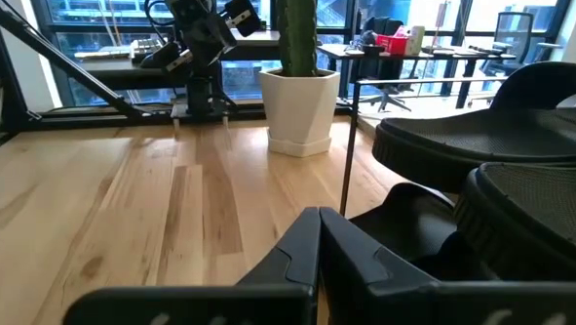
What distance is the spot at 192,269 from the camera at?
a) 77 millimeters
b) 318 millimeters
c) 38 millimeters
d) 156 millimeters
b)

What distance is the spot at 2,83 from the camera at?
a) 1081 millimeters
b) 3337 millimeters
c) 1899 millimeters
d) 615 millimeters
d)

How far into the scene is the spot at 169,262, counting from the camera?
a) 664 millimeters
b) 2726 millimeters
c) 1345 millimeters
d) 327 millimeters
d)

Please tell me the depth of the spot at 539,19 as seen from the camera.
a) 4274 millimeters
b) 7397 millimeters
c) 2469 millimeters
a)

Between the spot at 305,223 and the spot at 461,54, which is further from where the shot was taken?
a) the spot at 461,54
b) the spot at 305,223
a)

What's the distance between the spot at 169,262 and the spot at 539,19?
a) 10373 millimeters
b) 5696 millimeters
b)

Please verify whether the lens is less than 900 millimeters from the spot at 17,199.
a) Yes
b) No
a)

